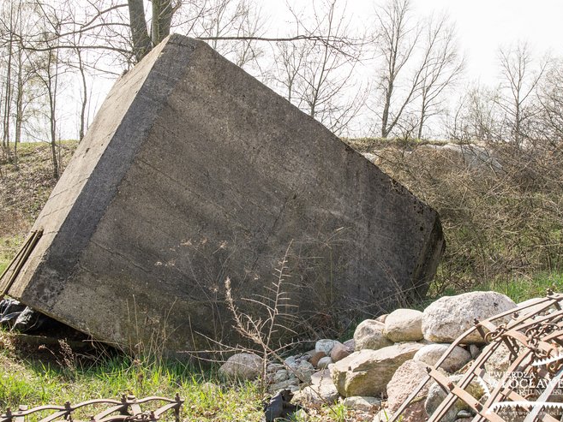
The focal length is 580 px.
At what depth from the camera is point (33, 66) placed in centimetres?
1187

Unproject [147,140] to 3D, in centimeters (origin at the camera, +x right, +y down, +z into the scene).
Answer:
(-100, -53, 433)

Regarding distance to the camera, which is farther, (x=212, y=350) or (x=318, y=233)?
(x=318, y=233)

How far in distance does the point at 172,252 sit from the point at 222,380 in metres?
1.03

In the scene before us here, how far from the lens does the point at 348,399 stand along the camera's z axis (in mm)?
3277

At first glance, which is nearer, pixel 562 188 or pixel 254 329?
pixel 254 329

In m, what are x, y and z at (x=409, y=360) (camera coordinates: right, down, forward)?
(0.66, 0.77, 3.01)

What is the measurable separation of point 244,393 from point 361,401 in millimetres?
711

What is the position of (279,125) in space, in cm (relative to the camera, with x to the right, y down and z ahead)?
(-1, -72, 485)

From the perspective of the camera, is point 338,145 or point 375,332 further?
point 338,145

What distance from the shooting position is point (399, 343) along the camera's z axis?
3.68m

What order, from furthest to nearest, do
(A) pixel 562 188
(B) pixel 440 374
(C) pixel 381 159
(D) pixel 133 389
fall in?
(C) pixel 381 159 → (A) pixel 562 188 → (D) pixel 133 389 → (B) pixel 440 374

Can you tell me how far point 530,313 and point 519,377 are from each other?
209 mm

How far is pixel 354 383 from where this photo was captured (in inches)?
130

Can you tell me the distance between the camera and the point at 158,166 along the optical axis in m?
4.36

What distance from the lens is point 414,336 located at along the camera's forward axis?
3680 mm

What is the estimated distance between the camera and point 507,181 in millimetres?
6470

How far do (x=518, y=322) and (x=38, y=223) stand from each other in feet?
15.1

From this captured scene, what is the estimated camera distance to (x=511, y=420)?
2237mm

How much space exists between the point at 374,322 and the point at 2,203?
11.7 metres

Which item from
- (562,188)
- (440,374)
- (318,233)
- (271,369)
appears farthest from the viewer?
(562,188)

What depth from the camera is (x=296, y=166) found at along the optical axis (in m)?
4.89

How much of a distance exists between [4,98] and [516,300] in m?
18.8
